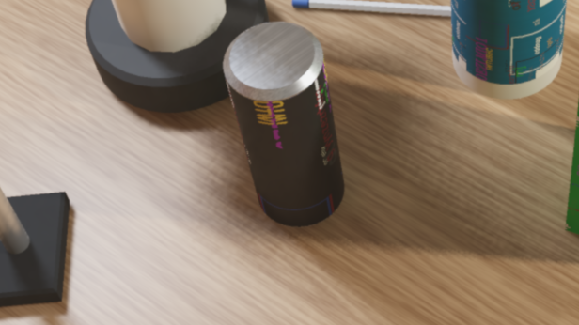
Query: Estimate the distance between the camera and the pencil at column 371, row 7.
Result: 837 mm
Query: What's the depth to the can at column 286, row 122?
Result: 662 mm
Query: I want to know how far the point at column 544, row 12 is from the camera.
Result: 727 mm
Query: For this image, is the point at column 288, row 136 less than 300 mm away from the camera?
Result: No
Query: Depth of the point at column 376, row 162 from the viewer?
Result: 773 mm
